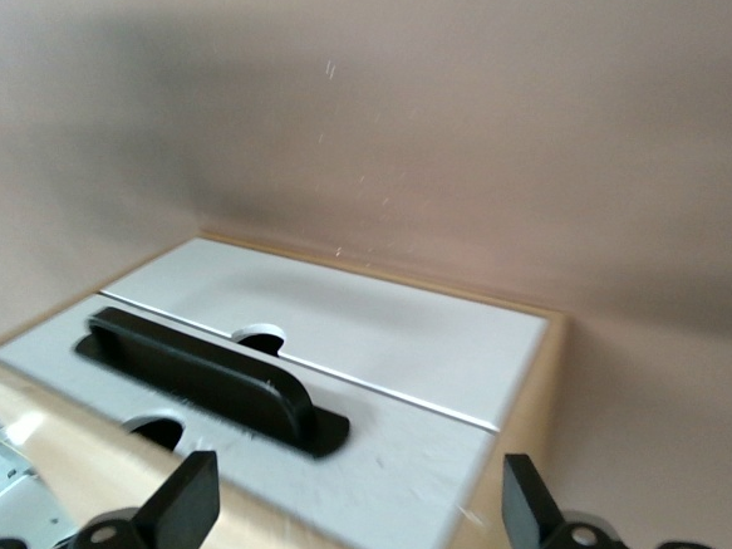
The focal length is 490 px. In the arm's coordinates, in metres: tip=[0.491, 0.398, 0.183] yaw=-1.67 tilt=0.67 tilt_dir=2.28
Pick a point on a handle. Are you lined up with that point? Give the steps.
Handle: at (207, 380)
Where the gripper would land if lowered vertically: (518, 240)
Gap right in the picture ≈ -0.125 m
Gap up in the picture ≈ -0.048 m
Picture right, in the arm's axes = (cos(yaw), sin(yaw)) = (cos(-1.67), sin(-1.67)) = (-0.099, -0.995)
Picture up, in the arm's axes = (-sin(yaw), cos(yaw)) = (0.995, -0.099)
Move = gap right × picture right + gap up × picture up = -0.125 × (-0.099, -0.995) + (-0.048) × (0.995, -0.099) = (-0.035, 0.129) m
Target = tip + move = (0.491, 0.398) + (-0.035, 0.129) = (0.456, 0.527) m
Length of the move = √((-0.035)² + 0.129²) = 0.134 m
Lined up (within 0.02 m)? 0.134 ≥ 0.02, so no
